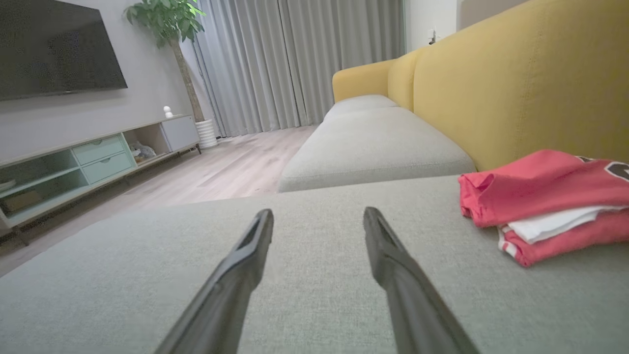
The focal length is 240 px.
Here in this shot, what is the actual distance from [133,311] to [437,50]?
4.138 feet

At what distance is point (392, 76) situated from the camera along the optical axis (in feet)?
6.98

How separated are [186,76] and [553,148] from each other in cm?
360.8

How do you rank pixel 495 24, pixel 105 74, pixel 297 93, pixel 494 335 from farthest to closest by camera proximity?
pixel 297 93, pixel 105 74, pixel 495 24, pixel 494 335

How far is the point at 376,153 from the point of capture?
0.69m

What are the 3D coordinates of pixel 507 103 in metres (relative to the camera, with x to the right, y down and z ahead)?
(0.415, -0.200, 0.511)

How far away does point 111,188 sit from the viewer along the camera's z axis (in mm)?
2189

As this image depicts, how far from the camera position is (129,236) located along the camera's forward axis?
41.5 cm

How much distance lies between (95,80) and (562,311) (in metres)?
3.02

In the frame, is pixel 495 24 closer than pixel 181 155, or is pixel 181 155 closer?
pixel 495 24

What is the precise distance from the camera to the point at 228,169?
7.040 feet

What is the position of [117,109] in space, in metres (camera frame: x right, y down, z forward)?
(-1.924, -0.841, 2.293)

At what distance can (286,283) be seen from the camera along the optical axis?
24.5 centimetres

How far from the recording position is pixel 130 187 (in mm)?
2154

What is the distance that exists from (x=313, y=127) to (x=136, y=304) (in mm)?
3376

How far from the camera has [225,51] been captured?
135.09 inches

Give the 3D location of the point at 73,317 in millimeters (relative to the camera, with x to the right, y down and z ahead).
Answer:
(-271, 136, 258)

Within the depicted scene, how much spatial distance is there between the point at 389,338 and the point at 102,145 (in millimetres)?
2427

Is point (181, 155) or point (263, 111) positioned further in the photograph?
point (263, 111)

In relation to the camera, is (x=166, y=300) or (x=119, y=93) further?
(x=119, y=93)

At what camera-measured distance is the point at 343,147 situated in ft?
2.50

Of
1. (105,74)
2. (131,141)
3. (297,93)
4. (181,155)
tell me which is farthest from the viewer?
(297,93)

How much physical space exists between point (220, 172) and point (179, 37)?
2.04 meters
